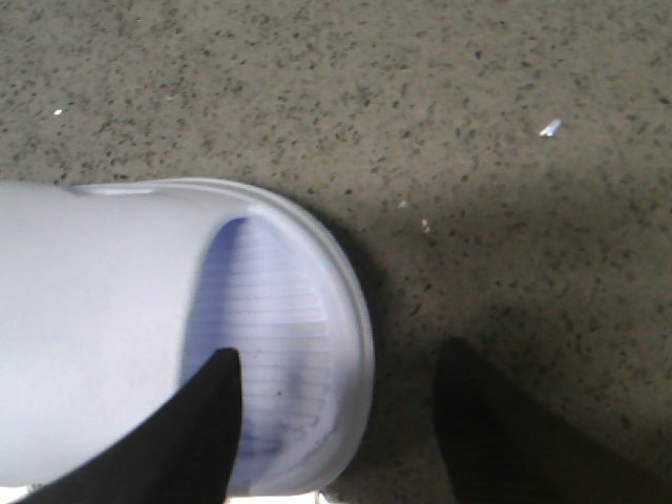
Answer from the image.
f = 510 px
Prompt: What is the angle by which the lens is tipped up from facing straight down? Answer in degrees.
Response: 18

